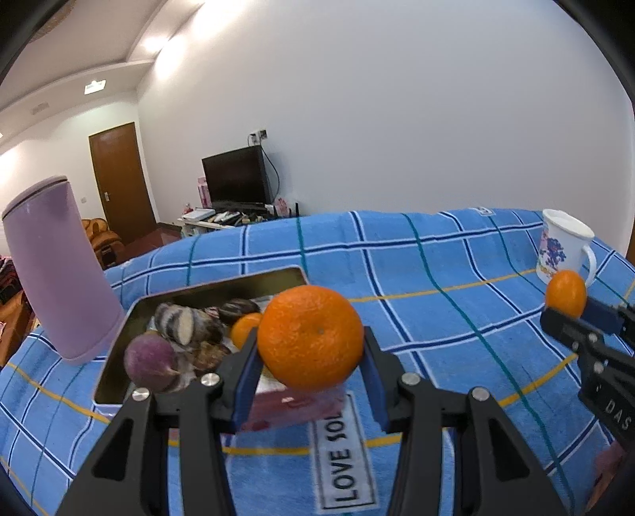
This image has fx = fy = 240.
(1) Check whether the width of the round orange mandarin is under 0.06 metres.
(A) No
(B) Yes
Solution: (B)
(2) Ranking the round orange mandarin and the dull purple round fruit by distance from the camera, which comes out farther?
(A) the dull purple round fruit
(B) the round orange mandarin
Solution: (A)
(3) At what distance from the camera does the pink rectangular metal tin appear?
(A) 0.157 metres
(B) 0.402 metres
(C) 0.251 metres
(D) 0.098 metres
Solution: (C)
